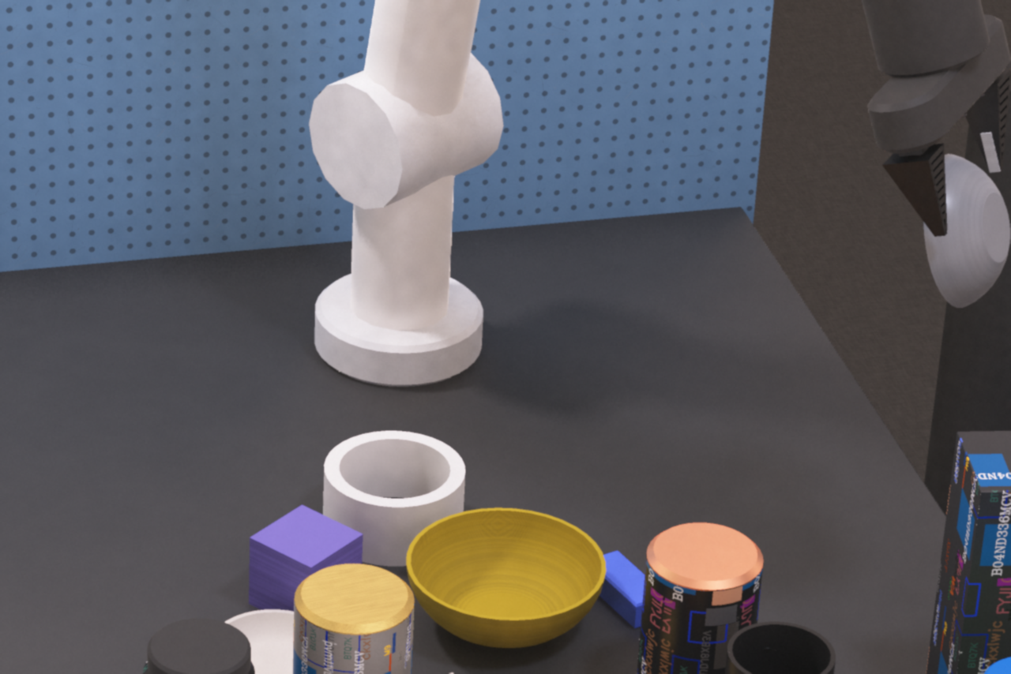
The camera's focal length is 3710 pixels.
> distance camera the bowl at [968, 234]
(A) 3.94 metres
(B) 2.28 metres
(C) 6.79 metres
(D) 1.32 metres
B
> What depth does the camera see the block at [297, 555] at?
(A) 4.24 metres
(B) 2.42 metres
B
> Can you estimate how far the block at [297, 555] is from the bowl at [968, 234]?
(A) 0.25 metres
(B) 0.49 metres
B
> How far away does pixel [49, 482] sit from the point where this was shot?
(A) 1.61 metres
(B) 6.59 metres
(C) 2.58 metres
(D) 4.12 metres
C
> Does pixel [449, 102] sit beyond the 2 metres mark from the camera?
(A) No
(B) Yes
B
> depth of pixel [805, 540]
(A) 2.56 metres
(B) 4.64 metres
A
